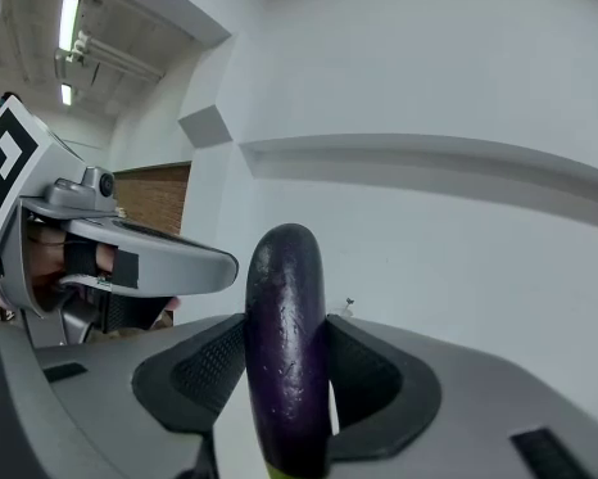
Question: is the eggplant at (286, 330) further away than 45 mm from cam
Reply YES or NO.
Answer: YES

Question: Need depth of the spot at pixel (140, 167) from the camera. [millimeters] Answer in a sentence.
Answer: It's 1928 mm away.

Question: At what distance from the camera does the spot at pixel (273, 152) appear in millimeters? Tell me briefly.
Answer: Estimated at 996 mm.

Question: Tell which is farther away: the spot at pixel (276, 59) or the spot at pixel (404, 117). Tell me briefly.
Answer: The spot at pixel (276, 59), I'd say.

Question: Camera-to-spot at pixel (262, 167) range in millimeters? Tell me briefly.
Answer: Roughly 1042 mm from the viewpoint.

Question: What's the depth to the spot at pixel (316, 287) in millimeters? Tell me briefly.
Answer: 108 mm, roughly.

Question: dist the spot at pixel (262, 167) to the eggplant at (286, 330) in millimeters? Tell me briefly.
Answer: Close to 1072 mm.

